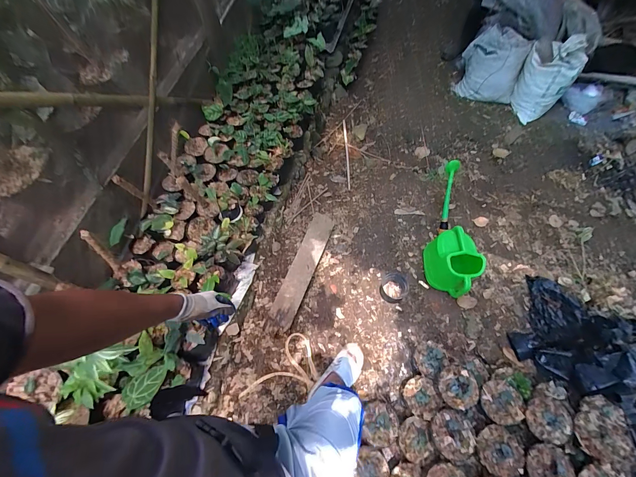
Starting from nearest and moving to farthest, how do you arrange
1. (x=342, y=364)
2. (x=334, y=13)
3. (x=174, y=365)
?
(x=174, y=365) < (x=342, y=364) < (x=334, y=13)

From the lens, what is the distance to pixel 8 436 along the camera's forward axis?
18.5cm

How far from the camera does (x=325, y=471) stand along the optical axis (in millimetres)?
511

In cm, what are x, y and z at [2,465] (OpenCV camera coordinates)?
(-18.1, 13.1, 16.9)

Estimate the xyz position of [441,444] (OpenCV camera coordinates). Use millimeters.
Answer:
(398, 667, 954)

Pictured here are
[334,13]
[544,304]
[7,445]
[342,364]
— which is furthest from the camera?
[334,13]

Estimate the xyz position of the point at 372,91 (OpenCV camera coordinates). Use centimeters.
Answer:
(37.7, -101.0, 202.7)

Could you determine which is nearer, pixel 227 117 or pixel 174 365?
pixel 174 365

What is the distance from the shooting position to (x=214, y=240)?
53.91 inches

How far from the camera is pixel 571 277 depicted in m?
1.337

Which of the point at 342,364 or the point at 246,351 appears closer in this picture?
the point at 342,364

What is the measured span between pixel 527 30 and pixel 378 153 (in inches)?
38.79

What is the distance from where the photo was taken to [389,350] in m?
1.271

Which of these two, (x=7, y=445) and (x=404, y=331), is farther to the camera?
(x=404, y=331)

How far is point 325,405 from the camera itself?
0.693m

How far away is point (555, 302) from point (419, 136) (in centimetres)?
113.6

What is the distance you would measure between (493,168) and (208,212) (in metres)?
1.645

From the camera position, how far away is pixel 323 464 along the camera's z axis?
51.7 centimetres

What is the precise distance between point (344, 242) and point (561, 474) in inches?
43.31

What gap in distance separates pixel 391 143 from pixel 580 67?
1015 millimetres

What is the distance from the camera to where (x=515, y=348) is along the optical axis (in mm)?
1217

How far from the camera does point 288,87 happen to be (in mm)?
1747

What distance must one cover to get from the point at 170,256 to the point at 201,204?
29.5 centimetres
